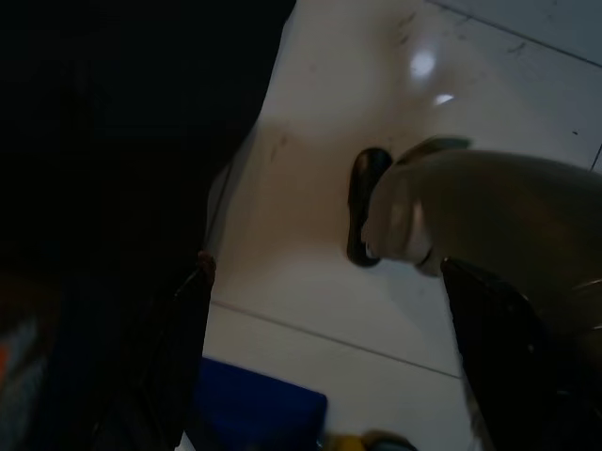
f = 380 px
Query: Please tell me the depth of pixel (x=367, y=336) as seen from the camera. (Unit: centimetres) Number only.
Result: 63.4
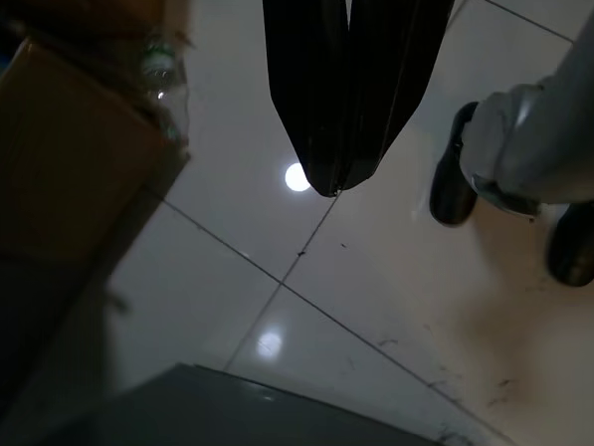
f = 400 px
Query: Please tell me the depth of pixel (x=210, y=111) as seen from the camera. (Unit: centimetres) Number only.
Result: 71.4
